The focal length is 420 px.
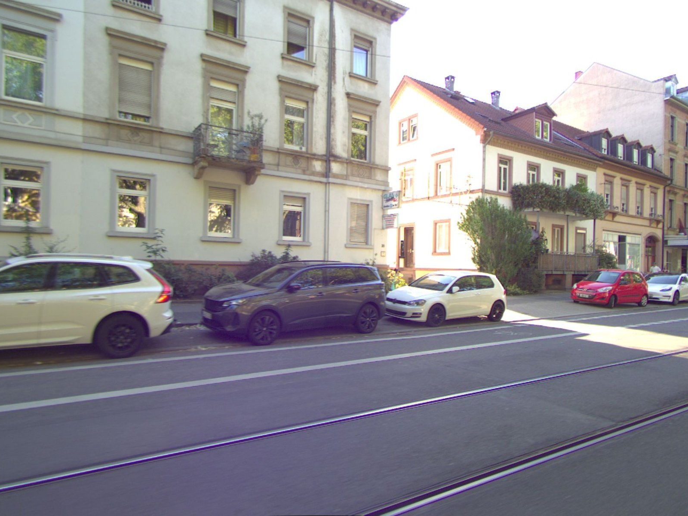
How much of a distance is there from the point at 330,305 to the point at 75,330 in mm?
5087

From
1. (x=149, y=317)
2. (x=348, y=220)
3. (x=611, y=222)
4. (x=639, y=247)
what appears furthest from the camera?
(x=639, y=247)

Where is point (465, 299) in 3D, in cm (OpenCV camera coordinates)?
(352, 116, 1255)

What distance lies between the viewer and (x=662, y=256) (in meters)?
37.2

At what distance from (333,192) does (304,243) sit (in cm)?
237

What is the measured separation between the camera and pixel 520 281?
2225 centimetres

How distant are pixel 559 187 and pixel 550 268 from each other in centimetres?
434

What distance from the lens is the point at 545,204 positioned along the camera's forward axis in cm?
2339

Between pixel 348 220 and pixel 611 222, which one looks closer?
pixel 348 220

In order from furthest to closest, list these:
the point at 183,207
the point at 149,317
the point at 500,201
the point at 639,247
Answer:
the point at 639,247
the point at 500,201
the point at 183,207
the point at 149,317

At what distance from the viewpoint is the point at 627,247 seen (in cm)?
3273

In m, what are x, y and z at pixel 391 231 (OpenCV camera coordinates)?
(3.11, -1.71, 28.24)

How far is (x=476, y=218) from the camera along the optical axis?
2104 cm

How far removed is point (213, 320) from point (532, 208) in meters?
20.8

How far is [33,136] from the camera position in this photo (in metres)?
11.6

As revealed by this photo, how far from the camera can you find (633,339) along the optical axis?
873cm

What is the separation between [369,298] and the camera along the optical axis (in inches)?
421

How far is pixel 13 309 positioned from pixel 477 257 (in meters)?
20.3

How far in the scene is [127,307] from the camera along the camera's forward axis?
23.0 feet

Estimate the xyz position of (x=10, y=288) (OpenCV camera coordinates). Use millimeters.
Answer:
(-5185, 452, 6337)

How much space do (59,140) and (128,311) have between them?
25.4ft

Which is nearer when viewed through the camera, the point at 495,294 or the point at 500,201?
the point at 495,294
